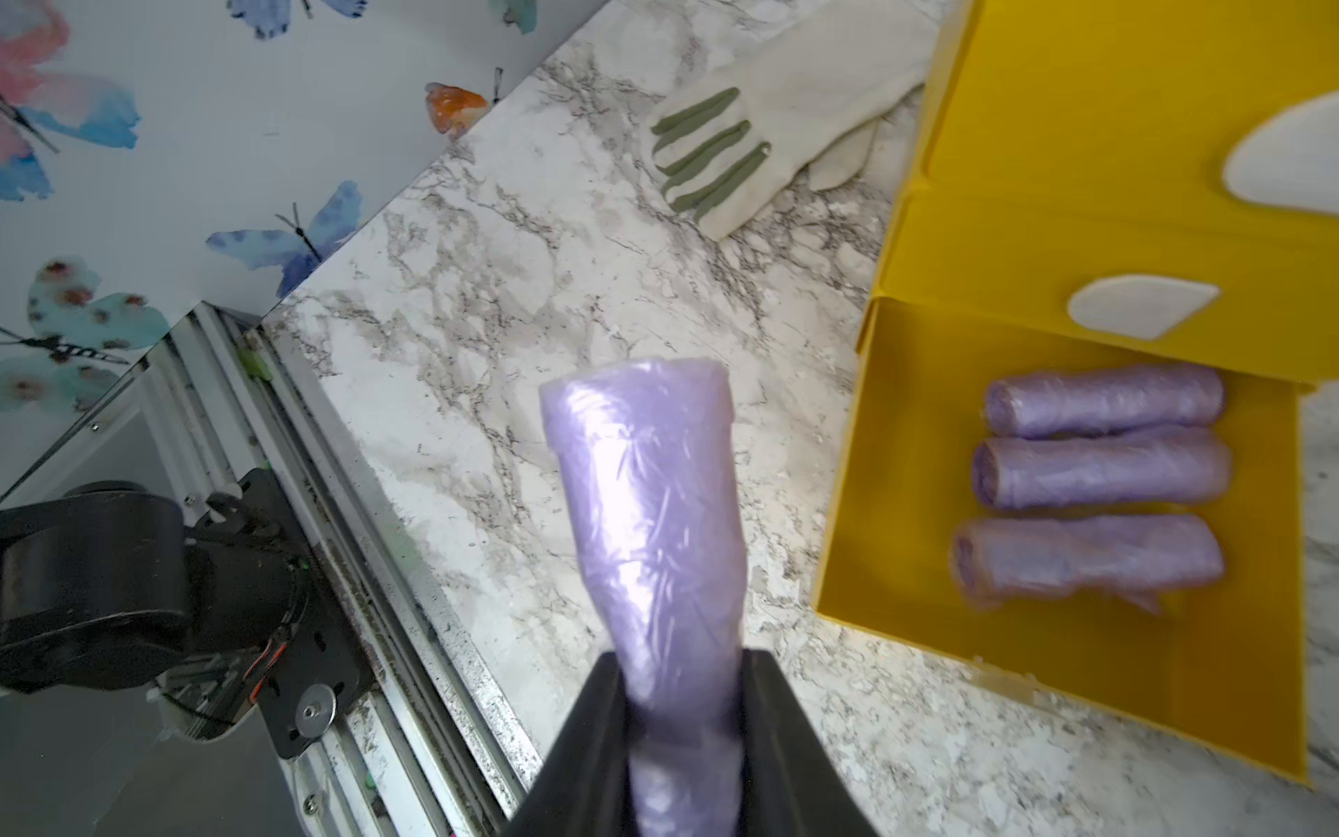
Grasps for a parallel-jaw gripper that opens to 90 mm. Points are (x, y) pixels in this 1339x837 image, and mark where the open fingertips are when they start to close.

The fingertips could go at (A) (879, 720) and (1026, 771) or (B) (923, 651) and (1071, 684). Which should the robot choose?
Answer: B

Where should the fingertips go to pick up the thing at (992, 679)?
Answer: [[991, 704], [999, 640]]

